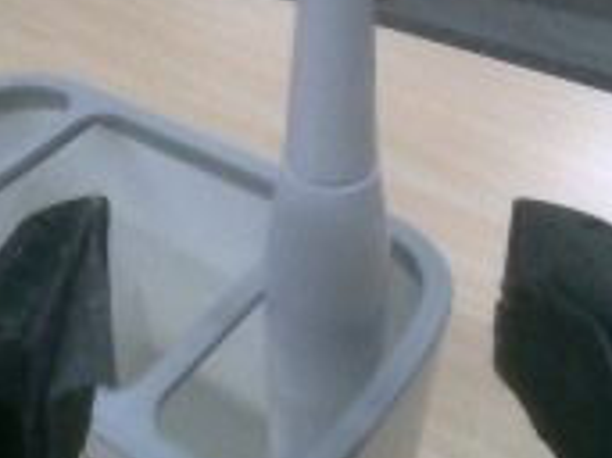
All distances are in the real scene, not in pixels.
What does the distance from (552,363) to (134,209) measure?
0.535ft

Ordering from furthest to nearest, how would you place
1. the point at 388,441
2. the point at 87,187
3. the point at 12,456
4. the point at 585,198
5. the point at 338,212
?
the point at 585,198, the point at 87,187, the point at 388,441, the point at 338,212, the point at 12,456

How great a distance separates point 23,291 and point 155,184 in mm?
144

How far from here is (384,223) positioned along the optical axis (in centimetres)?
13.8

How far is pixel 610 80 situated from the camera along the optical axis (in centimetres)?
168.3

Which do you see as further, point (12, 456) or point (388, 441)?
point (388, 441)

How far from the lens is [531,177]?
0.363 m

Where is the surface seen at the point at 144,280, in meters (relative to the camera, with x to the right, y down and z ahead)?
(-0.053, 0.017, 0.252)

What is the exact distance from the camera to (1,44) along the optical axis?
1.477ft

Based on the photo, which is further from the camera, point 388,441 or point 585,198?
point 585,198

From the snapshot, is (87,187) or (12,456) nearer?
(12,456)

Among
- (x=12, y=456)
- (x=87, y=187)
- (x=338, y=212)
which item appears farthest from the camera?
(x=87, y=187)

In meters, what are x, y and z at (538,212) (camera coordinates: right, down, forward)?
(0.028, -0.002, 0.098)

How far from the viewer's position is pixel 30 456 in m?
0.069

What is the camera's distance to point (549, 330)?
0.299 feet

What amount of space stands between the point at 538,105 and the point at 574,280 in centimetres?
33.6

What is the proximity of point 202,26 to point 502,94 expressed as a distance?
18.0 cm

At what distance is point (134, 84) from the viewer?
0.418m

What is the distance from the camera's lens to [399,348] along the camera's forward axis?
0.491 feet

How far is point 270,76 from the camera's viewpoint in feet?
1.394

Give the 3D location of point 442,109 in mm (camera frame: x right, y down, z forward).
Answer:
(68, -61, 401)

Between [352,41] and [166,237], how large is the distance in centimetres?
12.5

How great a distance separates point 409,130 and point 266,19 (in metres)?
0.136
